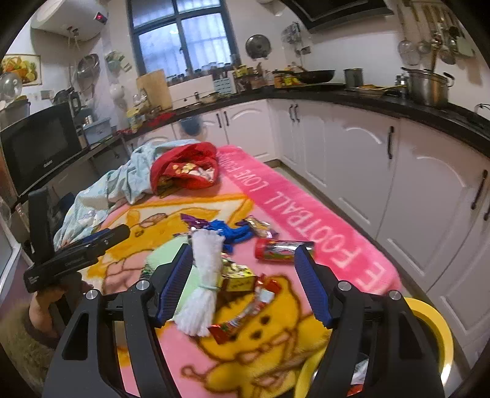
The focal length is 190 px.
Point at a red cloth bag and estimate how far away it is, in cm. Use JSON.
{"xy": [191, 165], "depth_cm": 48.1}
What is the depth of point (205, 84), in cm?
172.2
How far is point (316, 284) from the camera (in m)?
0.084
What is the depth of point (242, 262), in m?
0.291
